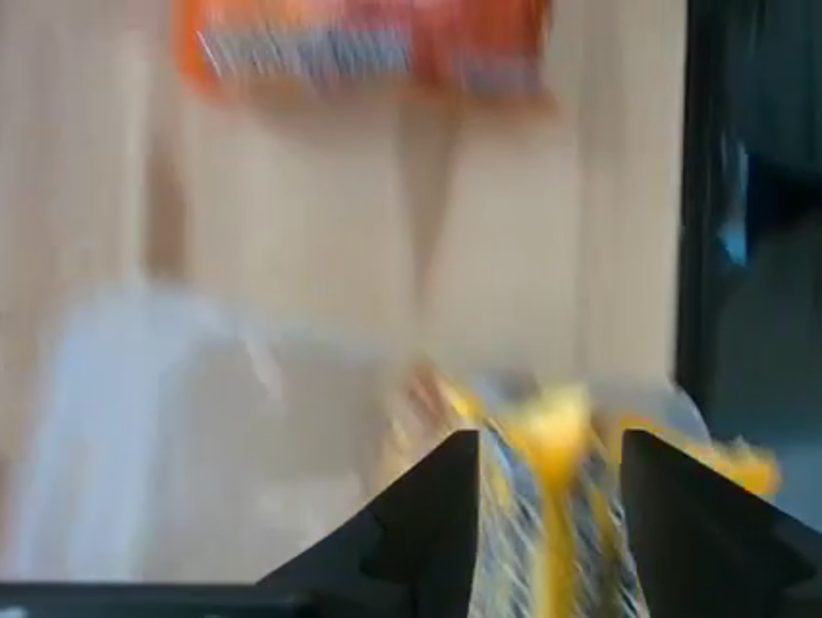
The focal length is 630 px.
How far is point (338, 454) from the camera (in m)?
0.258
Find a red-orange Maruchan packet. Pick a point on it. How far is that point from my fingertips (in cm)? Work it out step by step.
Where the fingertips would meet: at (559, 462), depth ≈ 11.0 cm
Red-orange Maruchan packet: at (456, 49), depth ≈ 23.4 cm
Ahead = object depth - fingertip depth = 23.4 - 11.0 = 12.4 cm
Right of the fingertips ≈ -2.7 cm
Down from the fingertips ≈ -13.3 cm
Distance = √(ahead² + right² + down²) = √(12.4² + (-2.7)² + (-13.3)²) = 18.4 cm
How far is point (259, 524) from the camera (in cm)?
24.9
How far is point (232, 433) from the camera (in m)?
0.246
